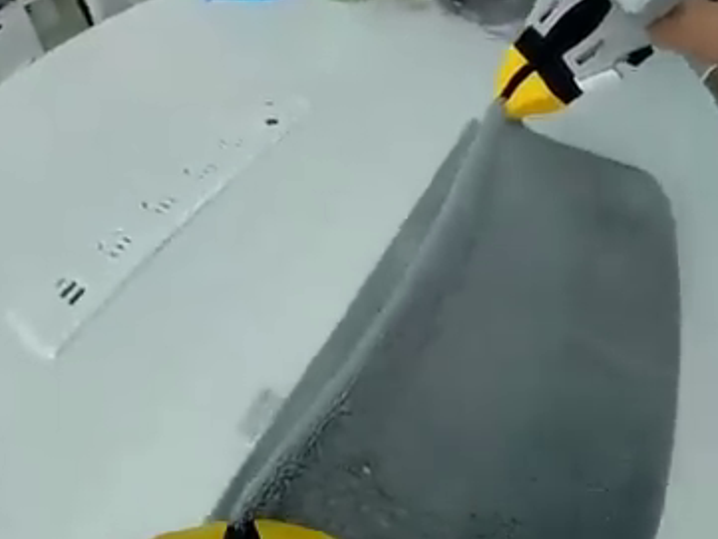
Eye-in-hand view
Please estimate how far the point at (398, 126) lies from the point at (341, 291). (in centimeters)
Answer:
16.8 cm
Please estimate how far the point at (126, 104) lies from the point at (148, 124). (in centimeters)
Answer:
6.6 cm
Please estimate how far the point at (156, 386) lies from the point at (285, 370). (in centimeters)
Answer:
6.3 cm
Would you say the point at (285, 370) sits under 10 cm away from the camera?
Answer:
no
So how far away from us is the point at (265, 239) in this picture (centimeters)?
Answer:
23.8 cm
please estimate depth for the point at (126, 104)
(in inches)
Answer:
14.0 in
